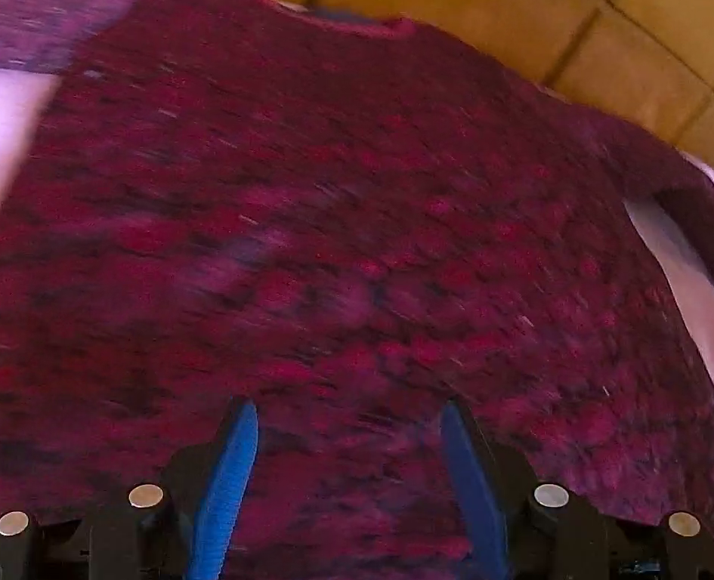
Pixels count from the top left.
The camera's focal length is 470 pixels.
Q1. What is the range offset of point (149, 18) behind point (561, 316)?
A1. 4.5 cm.

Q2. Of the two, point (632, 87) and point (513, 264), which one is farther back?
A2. Point (632, 87).

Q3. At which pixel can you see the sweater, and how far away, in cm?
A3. (337, 273), 18.4 cm

